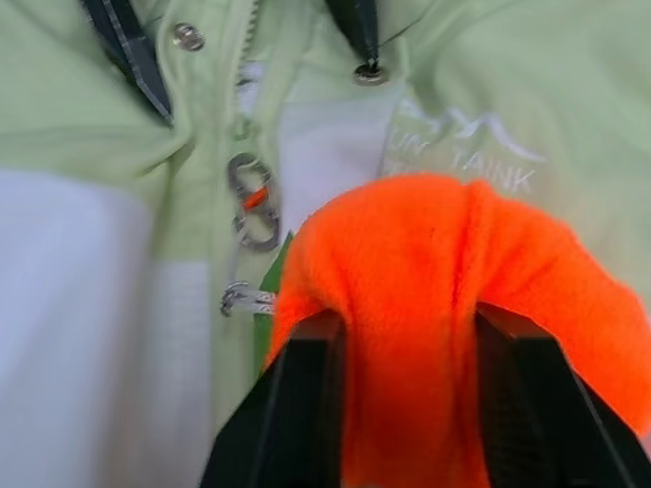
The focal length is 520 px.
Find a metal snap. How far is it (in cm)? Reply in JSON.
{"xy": [190, 41], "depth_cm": 16.2}
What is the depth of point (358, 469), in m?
0.096
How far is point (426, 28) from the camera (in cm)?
18.5
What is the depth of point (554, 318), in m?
0.098
